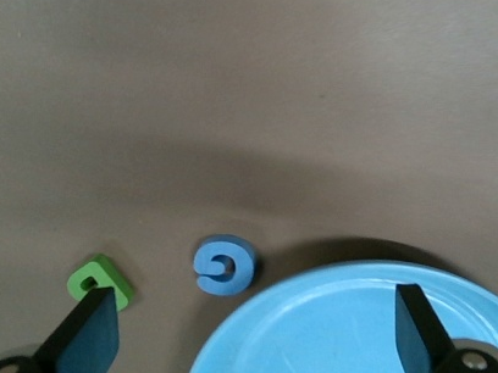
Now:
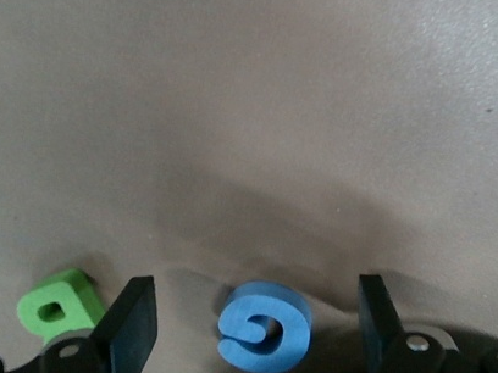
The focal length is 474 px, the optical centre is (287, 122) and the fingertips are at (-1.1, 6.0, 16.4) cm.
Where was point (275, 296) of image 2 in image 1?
[225, 241]
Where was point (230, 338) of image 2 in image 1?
[203, 275]
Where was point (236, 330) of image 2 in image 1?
[205, 269]
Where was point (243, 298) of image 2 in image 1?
[205, 246]
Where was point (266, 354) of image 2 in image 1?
[228, 281]
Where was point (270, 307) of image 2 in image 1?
[223, 249]
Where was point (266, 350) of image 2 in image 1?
[227, 278]
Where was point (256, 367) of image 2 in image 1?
[224, 291]
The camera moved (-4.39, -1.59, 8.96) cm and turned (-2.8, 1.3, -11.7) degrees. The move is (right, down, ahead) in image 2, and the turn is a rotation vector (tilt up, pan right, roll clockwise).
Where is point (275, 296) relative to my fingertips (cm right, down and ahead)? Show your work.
In image 1: (225, 241)
Lens distortion: small
Corrected for the turn = (225, 241) rotated by (2.8, -1.3, 11.7) degrees = (194, 201)
Shift in y = 201 - 296 = -95 px
Pixels from centre = 201 - 122 = 79 px
Depth = (focal length * move down - pixels from centre * move ahead) / shift = (474 * (-1.59) - 79 * 8.96) / (-95) = (-753.66 - 707.84) / (-95) = -1461.5 / (-95) = 15.4 cm
Right of the camera = (x - centre x) * depth / focal length = (275 - 287) * 15.4 / 474 = -0.4 cm
Down from the camera = (y - centre y) * depth / focal length = (296 - 122) * 15.4 / 474 = 5.7 cm
From the fingertips = (right, down, depth) - fingertips = (-0.4, 5.7, 15.4) - (-1.1, 6.0, 16.4) = (0.7, -0.3, -1.0) cm
Between the fingers? yes
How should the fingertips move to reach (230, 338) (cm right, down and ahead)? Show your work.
In image 1: (203, 275)
Lens distortion: small
Corrected for the turn = (203, 275) rotated by (2.8, -1.3, 11.7) degrees = (166, 230)
Shift in y = 230 - 338 = -108 px
Pixels from centre = 230 - 122 = 108 px
Depth = (focal length * move down - pixels from centre * move ahead) / shift = (474 * (-1.59) - 108 * 8.96) / (-108) = (-753.66 - 967.68) / (-108) = -1721.34 / (-108) = 15.9 cm
Right of the camera = (x - centre x) * depth / focal length = (230 - 287) * 15.9 / 474 = -1.9 cm
Down from the camera = (y - centre y) * depth / focal length = (338 - 122) * 15.9 / 474 = 7.2 cm
From the fingertips = (right, down, depth) - fingertips = (-1.9, 7.2, 15.9) - (-1.1, 6.0, 16.4) = (-0.8, 1.2, -0.5) cm
Between the fingers? maybe
